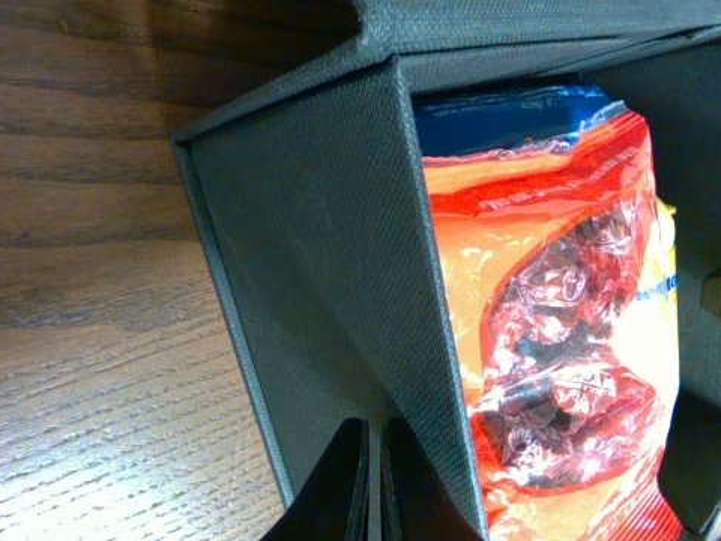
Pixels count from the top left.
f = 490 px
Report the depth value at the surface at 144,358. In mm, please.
126
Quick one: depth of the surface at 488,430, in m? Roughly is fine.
0.11
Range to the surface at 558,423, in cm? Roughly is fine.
12
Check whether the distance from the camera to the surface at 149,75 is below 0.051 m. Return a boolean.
false
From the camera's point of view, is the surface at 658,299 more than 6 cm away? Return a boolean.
true
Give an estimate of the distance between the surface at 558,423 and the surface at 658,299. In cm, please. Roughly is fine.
6
